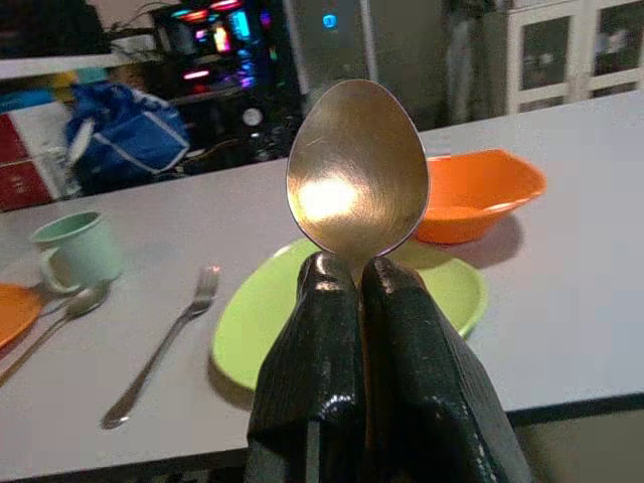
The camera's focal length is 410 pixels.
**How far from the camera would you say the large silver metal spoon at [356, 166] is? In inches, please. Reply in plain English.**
Roughly 4.9 inches from the viewpoint.

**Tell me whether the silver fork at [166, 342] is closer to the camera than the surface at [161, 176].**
Yes.

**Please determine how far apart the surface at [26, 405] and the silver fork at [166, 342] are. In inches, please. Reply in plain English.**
4.6 inches

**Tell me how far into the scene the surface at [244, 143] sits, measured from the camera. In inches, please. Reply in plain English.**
Roughly 44.1 inches.

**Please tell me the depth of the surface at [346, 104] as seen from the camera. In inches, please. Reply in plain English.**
4.9 inches.

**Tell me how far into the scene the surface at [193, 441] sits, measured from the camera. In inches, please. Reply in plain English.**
Estimated at 10.7 inches.

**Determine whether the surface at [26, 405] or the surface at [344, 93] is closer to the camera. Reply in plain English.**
The surface at [344, 93] is the nearer one.

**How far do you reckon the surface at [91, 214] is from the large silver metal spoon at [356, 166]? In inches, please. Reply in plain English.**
That's roughly 19.3 inches.

